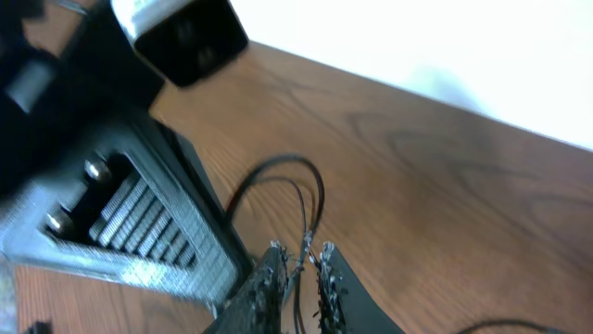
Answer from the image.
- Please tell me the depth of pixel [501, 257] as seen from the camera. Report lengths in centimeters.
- It's about 34.2cm away.
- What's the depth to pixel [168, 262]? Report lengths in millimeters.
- Its depth is about 104mm.
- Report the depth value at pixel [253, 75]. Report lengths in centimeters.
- About 76.2cm.
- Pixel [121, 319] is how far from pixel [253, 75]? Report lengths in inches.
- That's roughly 22.9in.
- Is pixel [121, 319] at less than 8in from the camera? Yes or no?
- No.
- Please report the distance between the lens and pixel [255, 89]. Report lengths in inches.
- About 28.4in.
